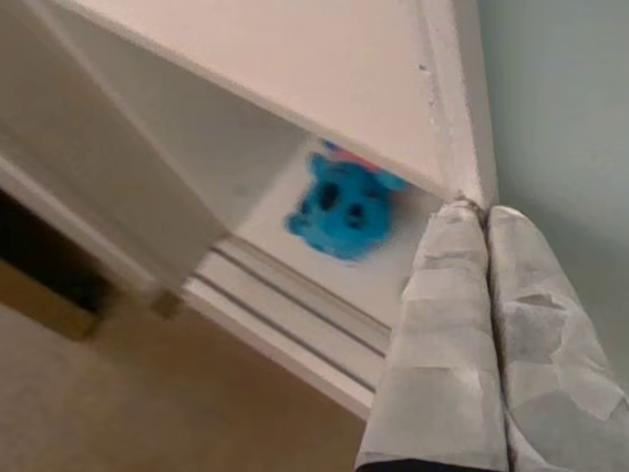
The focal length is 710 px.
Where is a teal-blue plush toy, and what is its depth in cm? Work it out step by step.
Location: (343, 218)
Edges: (306, 191), (392, 222)
Size in pixels = √((392 - 306)² + (222 - 191)²) = 91 px
Real size ≈ 11.7 cm
Depth = focal length · real size / size in pixels = 710 · 11.7 / 91 = 91.3 cm
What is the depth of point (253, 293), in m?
0.952
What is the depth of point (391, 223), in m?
0.885
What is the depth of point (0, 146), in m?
0.656
